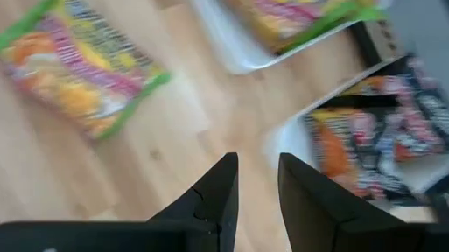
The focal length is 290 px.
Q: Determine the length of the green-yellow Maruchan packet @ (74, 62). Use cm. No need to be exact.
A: 14 cm
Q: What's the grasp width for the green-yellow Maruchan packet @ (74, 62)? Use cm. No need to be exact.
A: 10 cm
